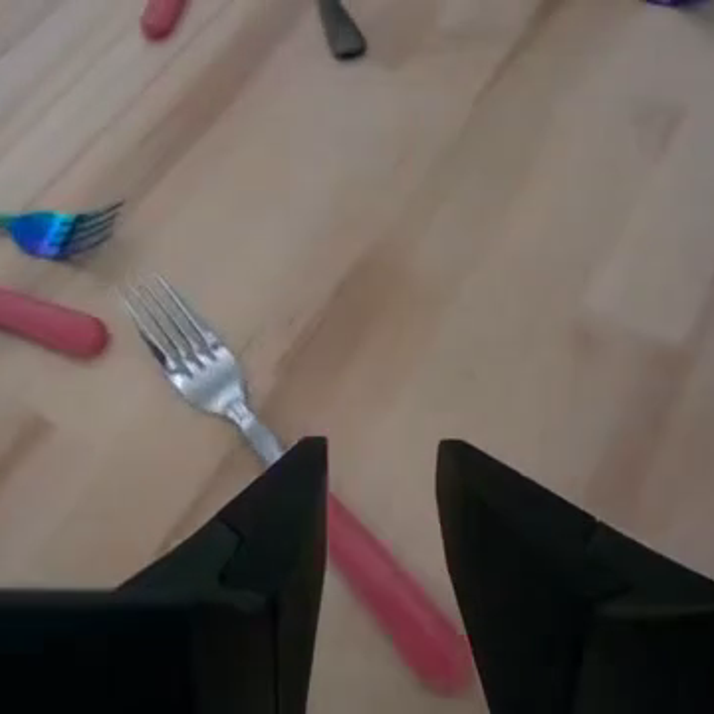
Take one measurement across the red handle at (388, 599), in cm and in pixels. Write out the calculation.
Actual size ≈ 1.8 cm
Opposite edges: (373, 613), (412, 579)
Size in pixels = √((412 − 373)² + (613 − 579)²) = 52 px
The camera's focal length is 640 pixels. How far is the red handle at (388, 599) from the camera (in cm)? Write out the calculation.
Depth = focal length × actual size ÷ size in pixels = 640 × 1.8 ÷ 52 = 22.2 cm
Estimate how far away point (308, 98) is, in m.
0.34
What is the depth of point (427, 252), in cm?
29.2
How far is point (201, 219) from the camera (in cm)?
31.0
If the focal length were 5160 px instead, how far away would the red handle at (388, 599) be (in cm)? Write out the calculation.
Depth = focal length × actual size ÷ size in pixels = 5160 × 1.8 ÷ 52 = 178.6 cm
